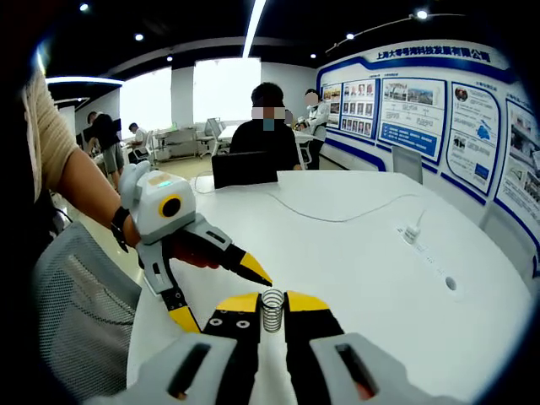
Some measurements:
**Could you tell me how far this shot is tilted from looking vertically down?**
62°

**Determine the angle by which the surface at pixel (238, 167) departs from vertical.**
10°

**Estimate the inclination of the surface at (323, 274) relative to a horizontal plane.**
0°

